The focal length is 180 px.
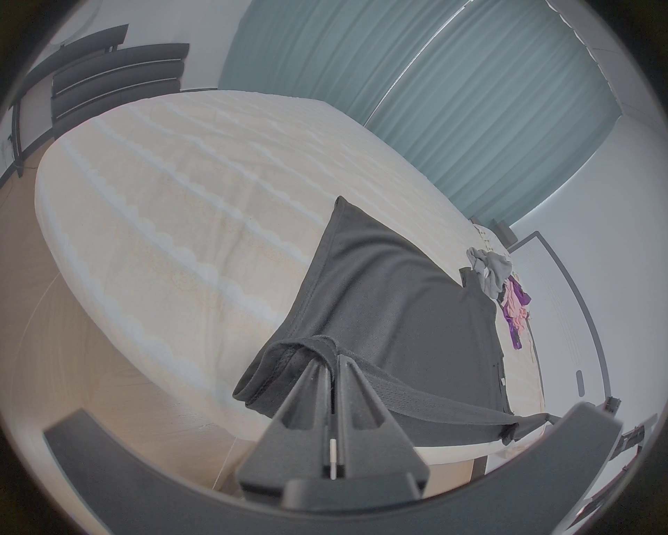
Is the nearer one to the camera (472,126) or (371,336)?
(371,336)

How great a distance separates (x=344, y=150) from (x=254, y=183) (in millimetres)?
389

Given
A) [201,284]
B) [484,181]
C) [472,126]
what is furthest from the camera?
[484,181]

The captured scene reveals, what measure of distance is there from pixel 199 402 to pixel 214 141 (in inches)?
13.99

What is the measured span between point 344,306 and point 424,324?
15.0cm

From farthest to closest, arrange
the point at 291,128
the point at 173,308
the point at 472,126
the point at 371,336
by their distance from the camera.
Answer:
the point at 472,126, the point at 291,128, the point at 371,336, the point at 173,308

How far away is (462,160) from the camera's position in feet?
4.03

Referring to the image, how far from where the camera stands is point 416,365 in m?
0.20

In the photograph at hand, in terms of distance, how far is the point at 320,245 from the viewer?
0.23m

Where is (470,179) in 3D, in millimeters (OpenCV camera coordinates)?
(1276, -810, 1313)

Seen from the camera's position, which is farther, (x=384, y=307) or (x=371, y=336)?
(x=384, y=307)

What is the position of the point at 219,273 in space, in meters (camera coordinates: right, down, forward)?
(-0.103, 0.005, 0.149)

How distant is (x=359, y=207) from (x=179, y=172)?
304 mm

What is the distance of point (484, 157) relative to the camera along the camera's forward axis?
1134 mm

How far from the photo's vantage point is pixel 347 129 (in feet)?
2.38

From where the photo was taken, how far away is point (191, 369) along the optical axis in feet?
0.34

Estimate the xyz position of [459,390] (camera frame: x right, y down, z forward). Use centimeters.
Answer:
(19.3, 18.8, 20.6)

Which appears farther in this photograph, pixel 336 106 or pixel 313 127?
pixel 336 106

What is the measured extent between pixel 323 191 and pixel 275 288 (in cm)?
21.1

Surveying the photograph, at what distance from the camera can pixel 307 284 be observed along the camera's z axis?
7.54 inches

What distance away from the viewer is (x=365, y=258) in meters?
0.26

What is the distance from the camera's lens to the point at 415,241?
1.306 feet

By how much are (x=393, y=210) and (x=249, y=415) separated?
0.46m
